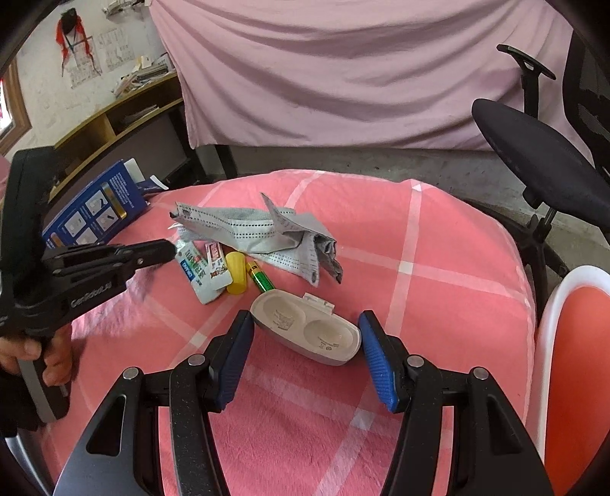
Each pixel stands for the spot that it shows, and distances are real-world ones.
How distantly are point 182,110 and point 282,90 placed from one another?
1.985 feet

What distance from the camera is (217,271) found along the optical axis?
0.157 metres

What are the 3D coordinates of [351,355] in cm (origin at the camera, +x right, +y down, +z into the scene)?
(2.3, 4.8, 10.2)

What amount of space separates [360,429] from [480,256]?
0.143 m

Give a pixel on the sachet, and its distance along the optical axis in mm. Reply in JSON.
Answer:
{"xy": [193, 267], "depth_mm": 166}

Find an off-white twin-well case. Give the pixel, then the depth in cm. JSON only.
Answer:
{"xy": [305, 328], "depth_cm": 11.3}

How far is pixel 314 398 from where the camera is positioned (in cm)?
9.8

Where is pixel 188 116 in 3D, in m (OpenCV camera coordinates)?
(-0.524, -0.630, 0.846)

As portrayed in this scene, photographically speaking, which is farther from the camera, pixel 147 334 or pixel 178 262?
pixel 178 262

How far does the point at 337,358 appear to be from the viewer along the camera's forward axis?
0.101 m

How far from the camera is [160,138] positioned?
41.71 inches

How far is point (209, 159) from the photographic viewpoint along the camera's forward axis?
50.42 inches

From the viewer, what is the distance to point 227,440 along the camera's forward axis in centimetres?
8.4

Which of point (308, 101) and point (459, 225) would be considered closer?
point (459, 225)

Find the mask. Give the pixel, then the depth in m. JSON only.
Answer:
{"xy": [267, 233], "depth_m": 0.168}

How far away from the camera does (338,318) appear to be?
4.64 inches

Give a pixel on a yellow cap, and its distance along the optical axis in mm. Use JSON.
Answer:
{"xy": [235, 273], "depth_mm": 156}

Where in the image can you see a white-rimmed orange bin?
(553, 305)

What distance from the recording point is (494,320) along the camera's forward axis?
10.5 centimetres

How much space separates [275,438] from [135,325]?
130 mm

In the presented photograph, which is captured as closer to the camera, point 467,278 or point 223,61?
point 467,278

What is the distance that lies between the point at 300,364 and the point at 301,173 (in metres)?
0.200
